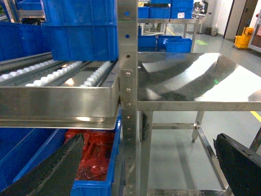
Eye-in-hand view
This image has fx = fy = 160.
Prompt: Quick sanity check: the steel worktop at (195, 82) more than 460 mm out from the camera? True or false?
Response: true

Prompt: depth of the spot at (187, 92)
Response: 602 mm

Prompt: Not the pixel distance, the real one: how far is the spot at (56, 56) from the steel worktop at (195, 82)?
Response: 664 mm

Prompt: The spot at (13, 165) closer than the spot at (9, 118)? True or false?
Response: false

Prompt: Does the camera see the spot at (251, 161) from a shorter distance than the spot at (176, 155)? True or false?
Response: true

